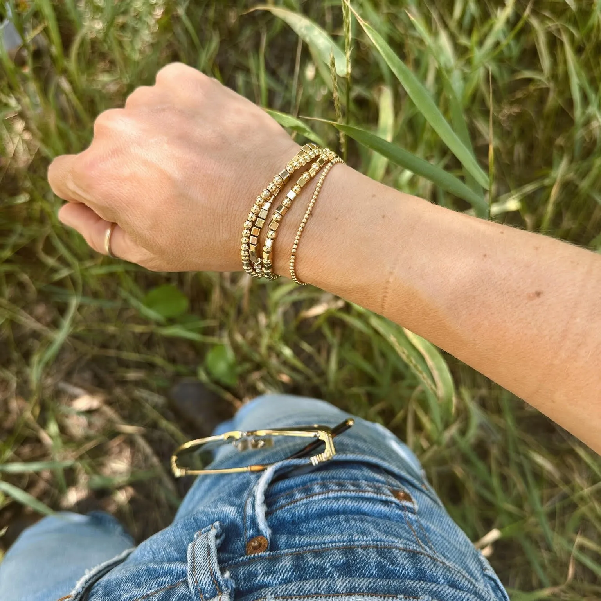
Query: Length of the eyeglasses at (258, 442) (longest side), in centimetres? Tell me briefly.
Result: It comes to about 13.3 cm.
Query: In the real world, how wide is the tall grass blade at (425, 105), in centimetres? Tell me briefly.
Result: That'd be about 1.1 cm.
